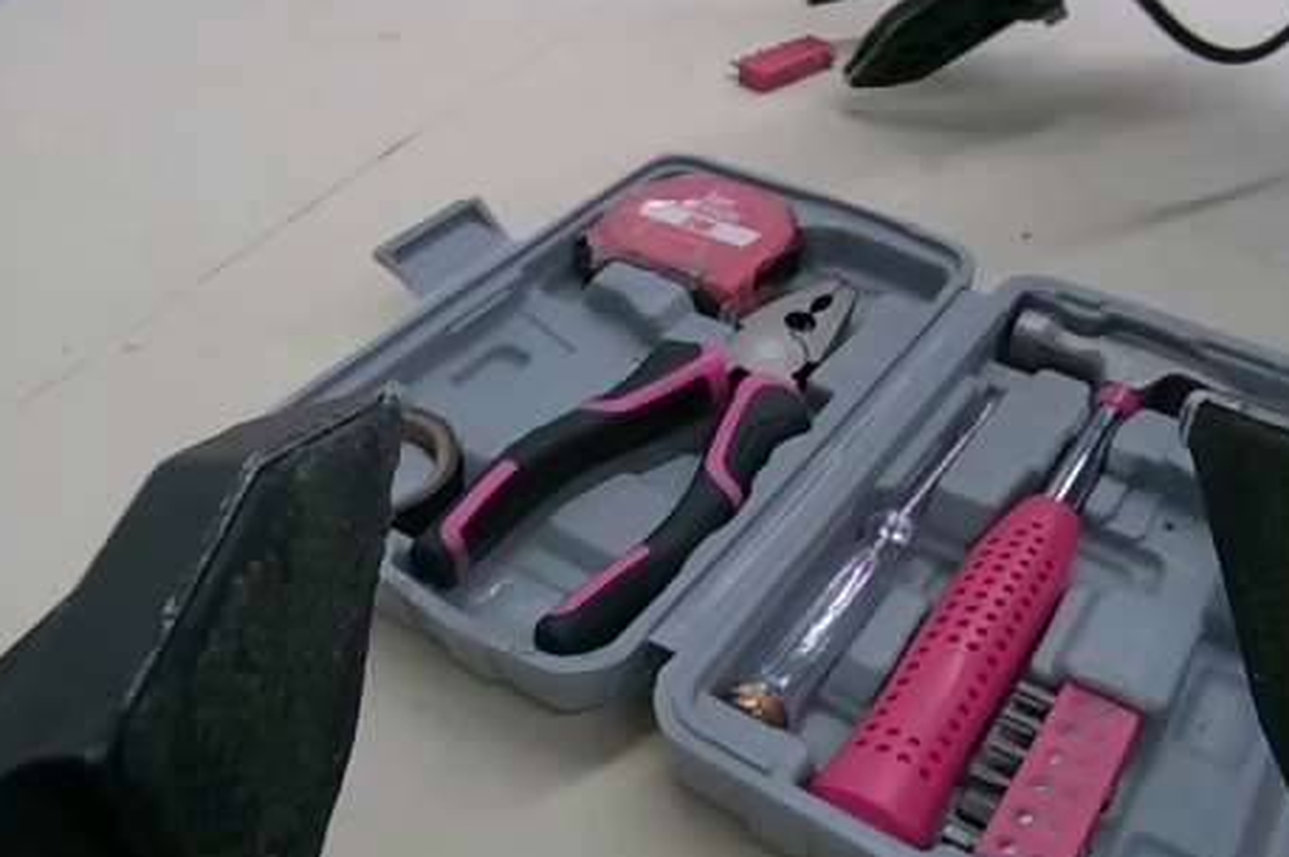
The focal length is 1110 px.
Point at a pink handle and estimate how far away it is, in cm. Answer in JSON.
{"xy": [892, 776], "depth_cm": 19.7}
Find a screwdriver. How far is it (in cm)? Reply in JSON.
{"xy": [799, 663], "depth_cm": 22.4}
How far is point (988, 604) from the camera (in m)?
0.229
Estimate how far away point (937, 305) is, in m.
0.321
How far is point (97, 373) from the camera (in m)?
0.331
